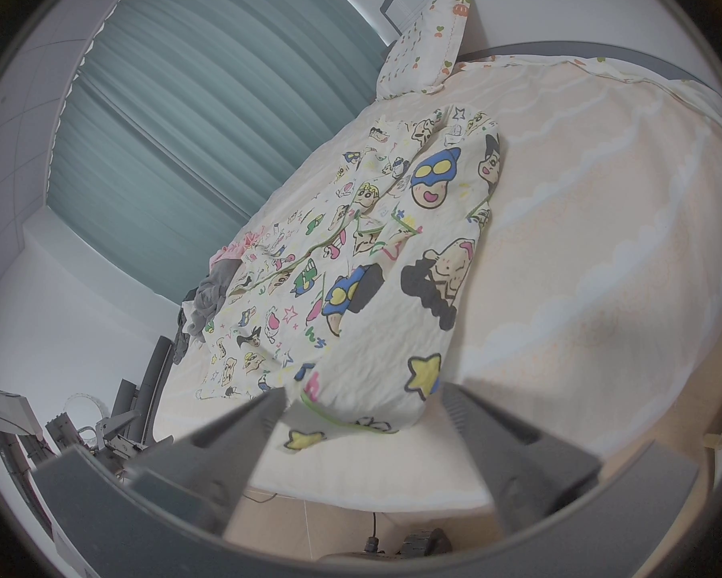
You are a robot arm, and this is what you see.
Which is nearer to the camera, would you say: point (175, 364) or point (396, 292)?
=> Point (396, 292)
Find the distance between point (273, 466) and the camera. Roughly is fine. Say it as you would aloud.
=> Fifteen centimetres
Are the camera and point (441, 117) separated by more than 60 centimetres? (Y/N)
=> N
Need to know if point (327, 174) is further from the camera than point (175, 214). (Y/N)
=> N
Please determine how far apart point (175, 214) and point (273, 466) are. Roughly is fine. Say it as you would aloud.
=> Two hundred thirteen centimetres
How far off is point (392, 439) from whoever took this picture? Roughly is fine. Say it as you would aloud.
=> Eleven centimetres
